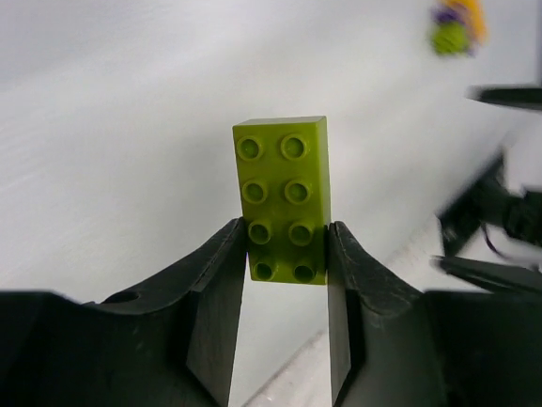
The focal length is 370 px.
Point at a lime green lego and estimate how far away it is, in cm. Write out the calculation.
Pixel: (284, 200)
Edges: (279, 120), (288, 282)
Span in the image = sqrt((288 - 279)**2 + (282 - 120)**2) = 162 px
Physical span ~ 6.3 cm
Depth = focal length * physical span / span in the image = 370 * 6.3 / 162 = 14.4 cm
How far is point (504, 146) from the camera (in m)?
0.628
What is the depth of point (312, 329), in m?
0.425
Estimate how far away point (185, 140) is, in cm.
27.7
